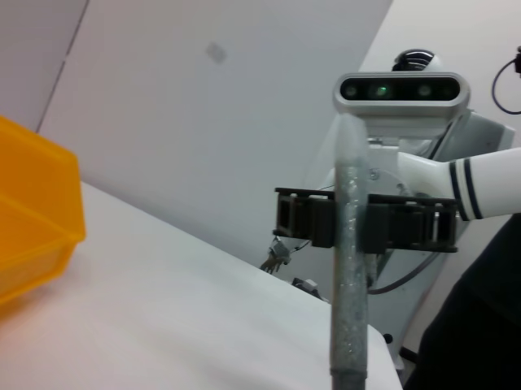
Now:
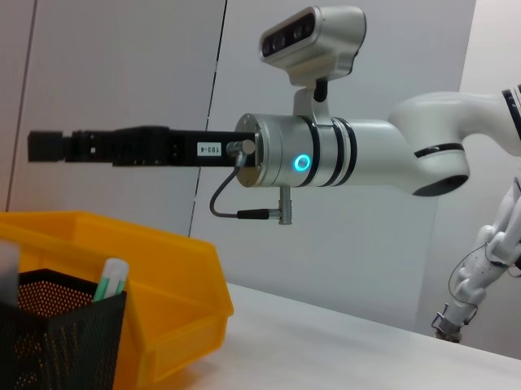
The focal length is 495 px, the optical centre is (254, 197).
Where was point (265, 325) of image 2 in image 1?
[116, 243]
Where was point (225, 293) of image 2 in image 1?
[79, 215]
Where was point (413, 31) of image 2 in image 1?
out of view
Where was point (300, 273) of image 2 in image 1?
[165, 189]
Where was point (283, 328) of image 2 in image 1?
[135, 250]
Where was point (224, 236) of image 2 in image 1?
[87, 129]
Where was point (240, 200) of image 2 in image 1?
[116, 93]
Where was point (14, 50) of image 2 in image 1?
out of view
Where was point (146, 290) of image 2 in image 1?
out of view
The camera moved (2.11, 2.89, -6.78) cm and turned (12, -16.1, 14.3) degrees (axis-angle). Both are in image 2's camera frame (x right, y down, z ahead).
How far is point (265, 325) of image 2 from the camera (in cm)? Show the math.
Same point in image 1: (116, 243)
Lens distortion: small
With the camera's turn undone = (116, 243) rotated by (-12, 16.1, -14.3) degrees = (283, 364)
Shift in y = 364 − 325 = 39 px
Pixels from centre = 364 − 197 = 167 px
Depth = (focal length × move down − pixels from centre × move ahead) ÷ shift = (495 × 2.89 − 167 × (-6.78)) ÷ 39 = (1430.55 − (-1132.26)) ÷ 39 = 2562.81 ÷ 39 = 65.7 cm
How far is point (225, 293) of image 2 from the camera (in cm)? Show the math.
Same point in image 1: (79, 215)
Lens distortion: small
With the camera's turn undone = (79, 215) rotated by (-12, 16.1, -14.3) degrees = (243, 342)
Shift in y = 342 − 293 = 49 px
Pixels from centre = 342 − 197 = 145 px
Depth = (focal length × move down − pixels from centre × move ahead) ÷ shift = (495 × 2.89 − 145 × (-6.78)) ÷ 49 = (1430.55 − (-983.1)) ÷ 49 = 2413.65 ÷ 49 = 49.3 cm
